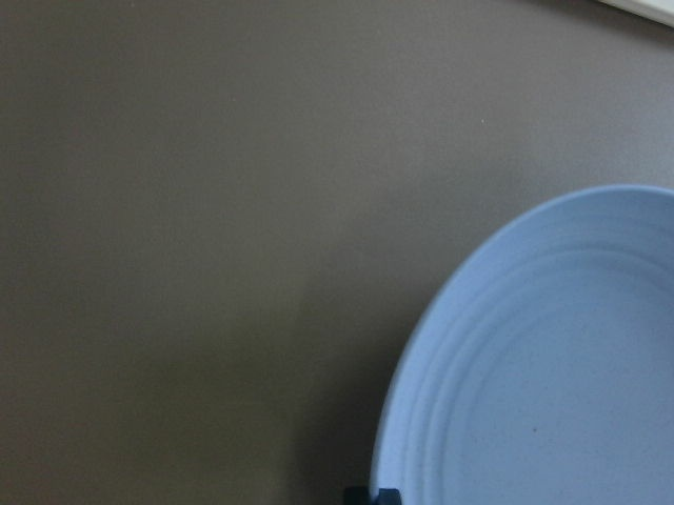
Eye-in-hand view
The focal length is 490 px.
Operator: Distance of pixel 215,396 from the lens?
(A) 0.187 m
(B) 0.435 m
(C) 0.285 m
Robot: A
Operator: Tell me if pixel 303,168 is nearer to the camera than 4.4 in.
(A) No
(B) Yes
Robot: A
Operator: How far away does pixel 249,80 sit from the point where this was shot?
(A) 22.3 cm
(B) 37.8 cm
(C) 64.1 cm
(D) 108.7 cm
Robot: A
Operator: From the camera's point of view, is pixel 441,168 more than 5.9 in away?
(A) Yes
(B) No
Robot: A
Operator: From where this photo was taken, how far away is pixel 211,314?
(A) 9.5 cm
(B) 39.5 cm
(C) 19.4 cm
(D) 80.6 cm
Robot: C
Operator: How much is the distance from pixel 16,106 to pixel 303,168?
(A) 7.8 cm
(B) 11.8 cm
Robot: B
